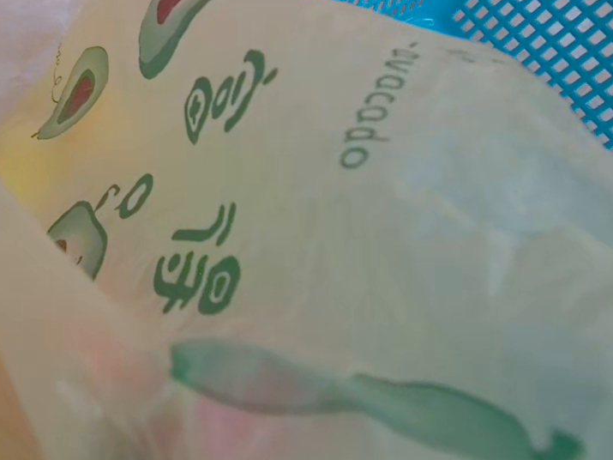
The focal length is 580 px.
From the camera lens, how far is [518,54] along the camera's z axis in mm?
498

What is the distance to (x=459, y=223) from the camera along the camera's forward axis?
0.312ft

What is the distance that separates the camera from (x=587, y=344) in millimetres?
85

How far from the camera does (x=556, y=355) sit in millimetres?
84

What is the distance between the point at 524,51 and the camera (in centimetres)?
49.6
